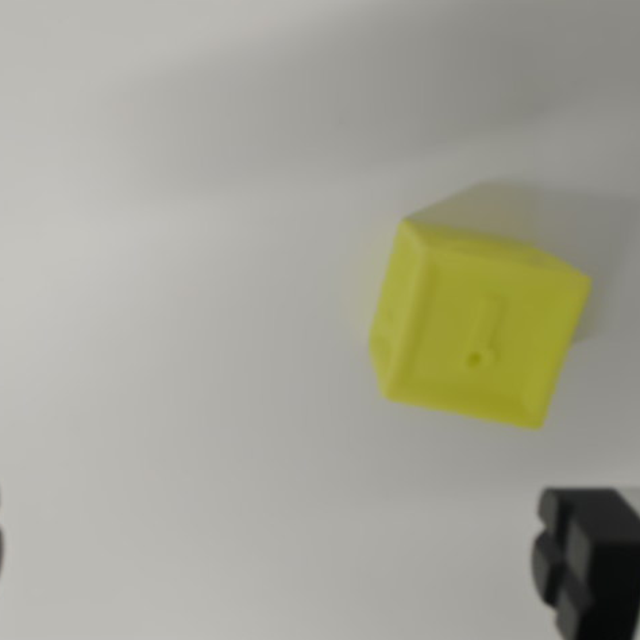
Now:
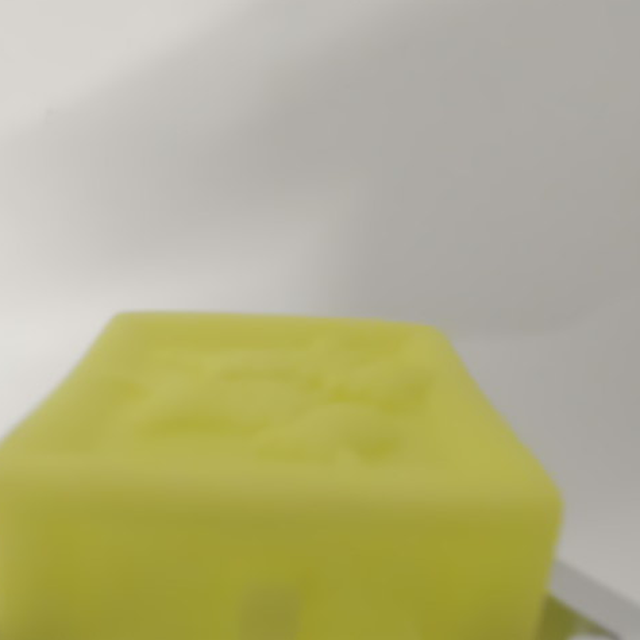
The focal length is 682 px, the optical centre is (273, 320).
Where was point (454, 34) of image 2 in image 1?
[612, 114]
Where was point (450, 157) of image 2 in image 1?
[592, 191]
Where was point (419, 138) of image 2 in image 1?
[575, 176]
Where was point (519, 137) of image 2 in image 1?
[639, 185]
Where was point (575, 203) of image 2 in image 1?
out of view
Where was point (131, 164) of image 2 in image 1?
[385, 163]
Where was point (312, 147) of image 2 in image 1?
[505, 171]
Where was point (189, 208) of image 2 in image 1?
[415, 198]
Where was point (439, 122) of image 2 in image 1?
[591, 168]
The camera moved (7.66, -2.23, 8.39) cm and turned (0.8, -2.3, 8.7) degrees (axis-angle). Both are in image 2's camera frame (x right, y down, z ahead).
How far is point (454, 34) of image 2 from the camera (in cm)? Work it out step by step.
Match in image 1: (612, 114)
Lens distortion: small
With the camera's turn undone = (612, 114) rotated by (-0.8, 2.3, -8.7) degrees = (610, 69)
Disparity in x = 610 - 454 = 156 px
Pixels from centre = 610 - 273 = 337 px
Depth = (focal length * move right - pixels from centre * move ahead) / disparity = (682 * 7.66 - 337 * 8.39) / 156 = (5224.12 - 2827.43) / 156 = 2396.69 / 156 = 15.4 cm
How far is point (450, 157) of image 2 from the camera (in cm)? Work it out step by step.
Match in image 1: (592, 191)
Lens distortion: small
With the camera's turn undone = (592, 191) rotated by (-0.8, 2.3, -8.7) degrees = (602, 149)
Disparity in x = 602 - 450 = 152 px
Pixels from centre = 602 - 273 = 329 px
Depth = (focal length * move right - pixels from centre * move ahead) / disparity = (682 * 7.66 - 329 * 8.39) / 152 = (5224.12 - 2760.31) / 152 = 2463.81 / 152 = 16.2 cm
